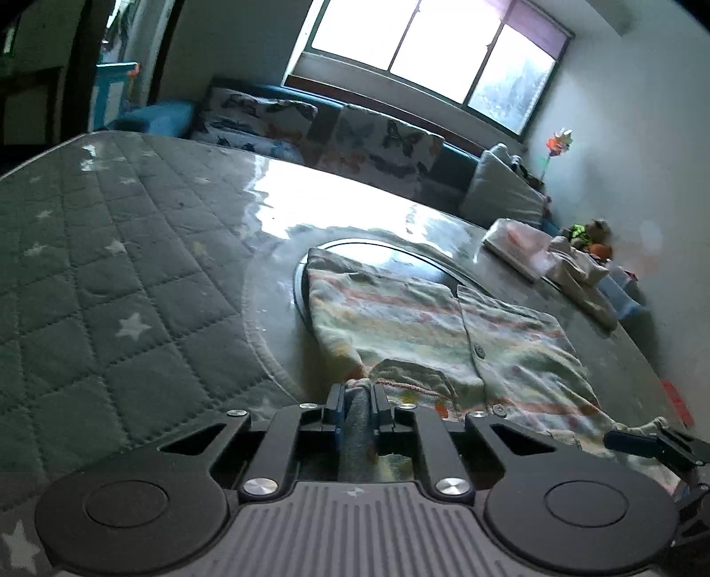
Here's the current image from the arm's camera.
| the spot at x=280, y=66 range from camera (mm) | 1481 |
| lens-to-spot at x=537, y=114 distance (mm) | 2295 |
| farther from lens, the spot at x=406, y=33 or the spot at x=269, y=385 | spot at x=406, y=33 |
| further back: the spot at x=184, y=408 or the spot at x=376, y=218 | spot at x=376, y=218 |
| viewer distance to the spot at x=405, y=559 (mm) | 39 |
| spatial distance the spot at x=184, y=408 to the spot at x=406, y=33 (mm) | 2907 |
